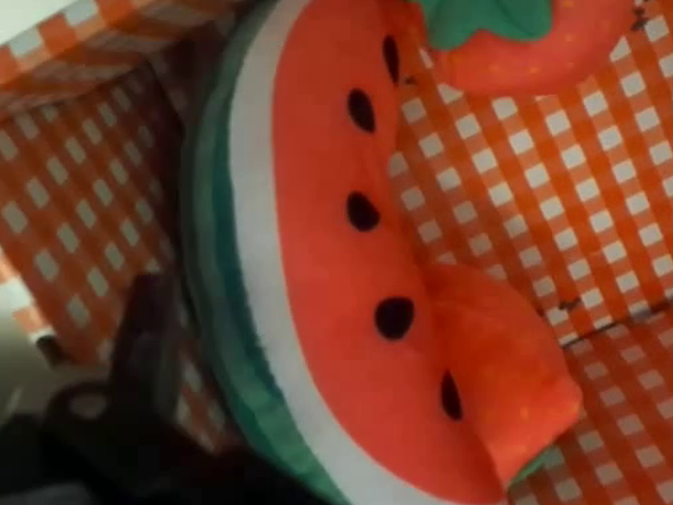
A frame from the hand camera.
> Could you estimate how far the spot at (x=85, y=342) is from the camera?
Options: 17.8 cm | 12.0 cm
17.8 cm
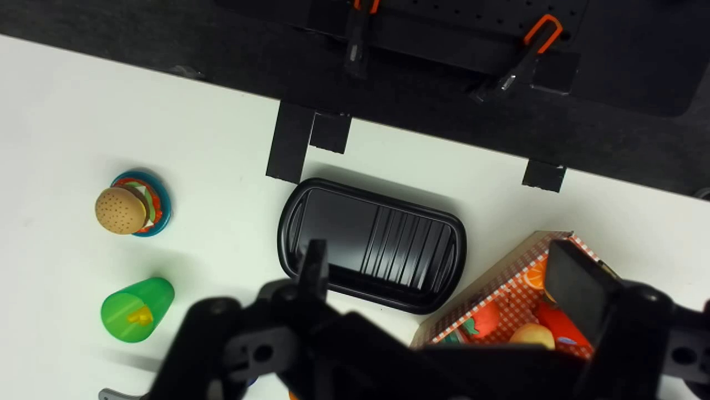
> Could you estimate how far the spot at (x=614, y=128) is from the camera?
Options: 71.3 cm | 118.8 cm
118.8 cm
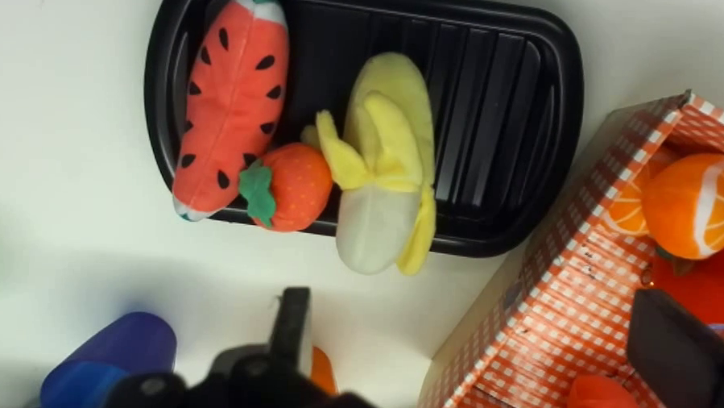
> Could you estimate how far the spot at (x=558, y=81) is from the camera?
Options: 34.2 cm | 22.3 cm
34.2 cm
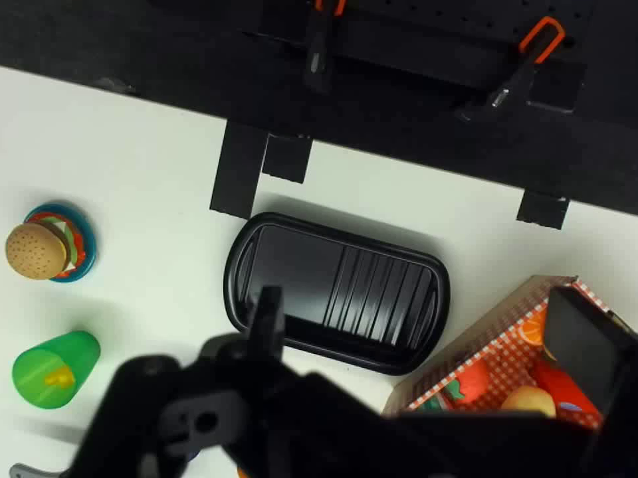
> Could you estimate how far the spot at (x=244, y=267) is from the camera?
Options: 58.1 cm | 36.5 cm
58.1 cm
